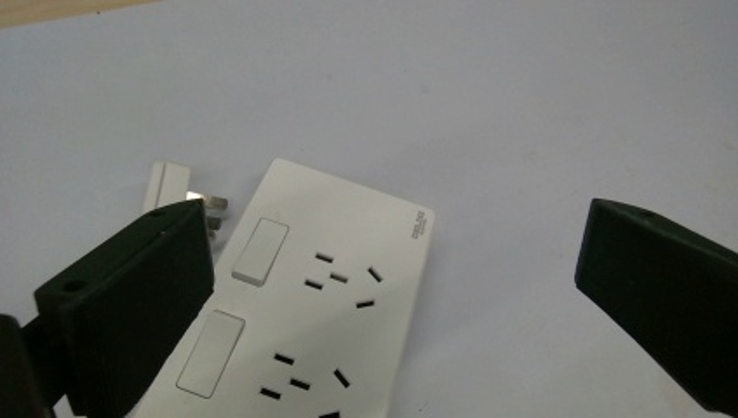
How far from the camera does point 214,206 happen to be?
0.618 feet

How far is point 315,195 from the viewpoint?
0.592ft

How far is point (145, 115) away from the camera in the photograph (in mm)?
220

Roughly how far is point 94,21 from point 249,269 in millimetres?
220

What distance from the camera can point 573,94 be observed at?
26.8 centimetres

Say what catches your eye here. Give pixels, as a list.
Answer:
- small white plug (187, 194)

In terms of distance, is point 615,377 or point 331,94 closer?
point 615,377

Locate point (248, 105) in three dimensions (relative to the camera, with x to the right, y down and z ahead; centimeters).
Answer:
(-7.5, -6.4, 23.2)

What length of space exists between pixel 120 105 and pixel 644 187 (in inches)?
12.76

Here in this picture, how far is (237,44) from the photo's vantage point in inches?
10.05

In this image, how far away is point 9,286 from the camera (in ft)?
0.55

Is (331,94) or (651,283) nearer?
(651,283)

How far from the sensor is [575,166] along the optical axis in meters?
0.24

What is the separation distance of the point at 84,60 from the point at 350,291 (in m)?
0.23

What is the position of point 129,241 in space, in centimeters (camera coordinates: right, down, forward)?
(-4.5, 0.6, 7.0)

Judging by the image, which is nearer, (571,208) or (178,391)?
(178,391)

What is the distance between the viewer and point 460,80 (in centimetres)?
26.2

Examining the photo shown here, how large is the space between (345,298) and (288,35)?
0.20 meters
